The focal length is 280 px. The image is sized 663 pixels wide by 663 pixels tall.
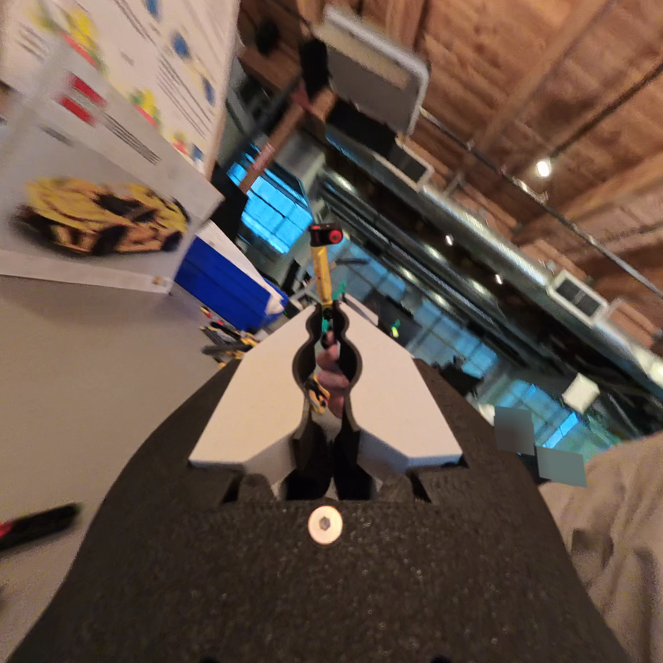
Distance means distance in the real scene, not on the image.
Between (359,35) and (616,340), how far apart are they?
4583 millimetres

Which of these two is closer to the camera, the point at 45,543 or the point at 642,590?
the point at 45,543

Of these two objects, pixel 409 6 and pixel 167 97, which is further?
pixel 409 6

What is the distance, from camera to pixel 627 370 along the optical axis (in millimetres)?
3666

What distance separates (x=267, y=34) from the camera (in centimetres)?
376.3

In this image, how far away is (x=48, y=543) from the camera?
0.405 feet

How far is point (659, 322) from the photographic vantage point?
141.99 inches

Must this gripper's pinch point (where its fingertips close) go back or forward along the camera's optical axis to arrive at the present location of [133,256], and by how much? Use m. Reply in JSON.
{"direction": "forward", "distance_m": 0.217}

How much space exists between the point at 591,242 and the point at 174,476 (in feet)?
12.338

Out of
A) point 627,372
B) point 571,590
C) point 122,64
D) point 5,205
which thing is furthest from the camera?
point 627,372

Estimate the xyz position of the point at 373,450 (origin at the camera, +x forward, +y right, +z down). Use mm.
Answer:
(69, 10, 30)

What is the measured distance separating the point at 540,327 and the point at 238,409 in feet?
20.242

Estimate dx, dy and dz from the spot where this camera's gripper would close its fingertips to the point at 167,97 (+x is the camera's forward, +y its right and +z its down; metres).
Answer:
(0.212, -0.215, -0.292)

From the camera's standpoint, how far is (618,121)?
7.369 ft

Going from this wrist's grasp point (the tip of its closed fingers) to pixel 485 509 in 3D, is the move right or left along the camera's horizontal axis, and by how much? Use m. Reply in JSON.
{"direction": "right", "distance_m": 0.031}

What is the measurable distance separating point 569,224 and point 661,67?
1123mm

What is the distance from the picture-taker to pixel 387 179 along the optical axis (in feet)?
11.876

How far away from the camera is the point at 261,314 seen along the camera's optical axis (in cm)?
56.1

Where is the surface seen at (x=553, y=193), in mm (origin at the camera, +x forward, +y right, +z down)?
(3216, 2569, -1599)

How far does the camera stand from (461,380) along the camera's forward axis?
4.490ft

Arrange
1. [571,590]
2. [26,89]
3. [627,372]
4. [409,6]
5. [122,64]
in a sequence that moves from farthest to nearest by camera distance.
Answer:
[627,372], [409,6], [122,64], [26,89], [571,590]

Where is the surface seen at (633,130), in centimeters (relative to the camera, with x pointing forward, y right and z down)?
(223.2, 242.0, -161.7)

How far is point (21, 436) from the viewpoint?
15.2 centimetres

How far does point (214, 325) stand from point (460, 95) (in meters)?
3.837

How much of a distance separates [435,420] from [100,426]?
0.719ft

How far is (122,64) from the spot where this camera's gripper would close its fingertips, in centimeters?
38.1

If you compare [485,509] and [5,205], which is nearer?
[485,509]
